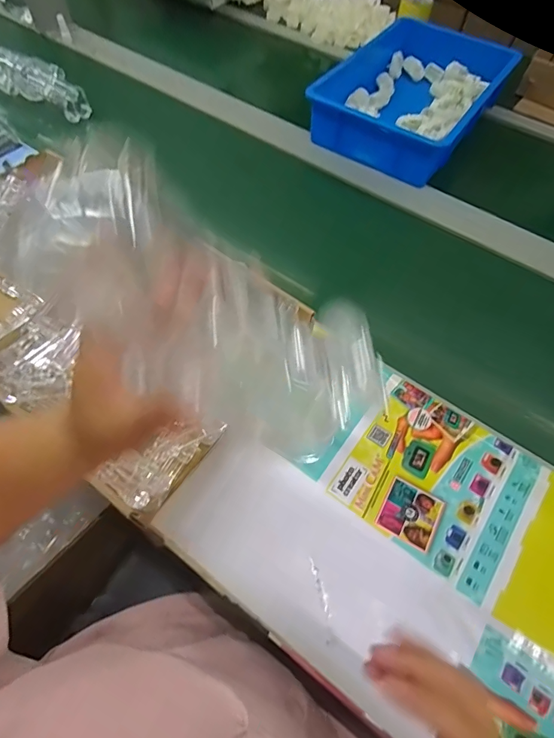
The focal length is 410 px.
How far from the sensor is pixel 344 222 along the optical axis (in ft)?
3.106

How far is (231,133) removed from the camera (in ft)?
2.808

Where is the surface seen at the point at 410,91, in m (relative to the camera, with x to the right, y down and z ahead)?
(0.291, -0.603, 0.900)

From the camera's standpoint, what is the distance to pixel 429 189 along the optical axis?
2.933 feet

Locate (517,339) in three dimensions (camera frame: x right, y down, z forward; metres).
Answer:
(0.470, -0.058, 0.809)

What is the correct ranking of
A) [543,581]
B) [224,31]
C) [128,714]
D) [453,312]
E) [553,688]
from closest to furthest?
1. [128,714]
2. [553,688]
3. [543,581]
4. [453,312]
5. [224,31]

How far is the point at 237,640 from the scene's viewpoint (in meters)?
0.473

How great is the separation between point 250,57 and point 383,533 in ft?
4.527

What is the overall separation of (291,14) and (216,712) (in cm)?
141.1

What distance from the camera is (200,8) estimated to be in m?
1.171

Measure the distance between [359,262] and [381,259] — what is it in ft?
0.162

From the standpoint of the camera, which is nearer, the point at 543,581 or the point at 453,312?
the point at 543,581

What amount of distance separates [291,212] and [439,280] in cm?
36.3

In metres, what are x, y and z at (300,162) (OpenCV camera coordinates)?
(0.050, -0.445, 0.889)

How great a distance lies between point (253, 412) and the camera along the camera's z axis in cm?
50.9

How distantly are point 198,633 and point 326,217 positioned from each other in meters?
0.829

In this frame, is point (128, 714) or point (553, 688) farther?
point (553, 688)

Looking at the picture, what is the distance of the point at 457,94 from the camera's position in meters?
0.878

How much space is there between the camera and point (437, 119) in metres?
0.821

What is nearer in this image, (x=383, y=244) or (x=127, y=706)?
(x=127, y=706)

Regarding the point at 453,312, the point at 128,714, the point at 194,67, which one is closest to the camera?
the point at 128,714

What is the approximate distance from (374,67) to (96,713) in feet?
3.796

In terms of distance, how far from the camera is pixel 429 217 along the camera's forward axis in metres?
0.896
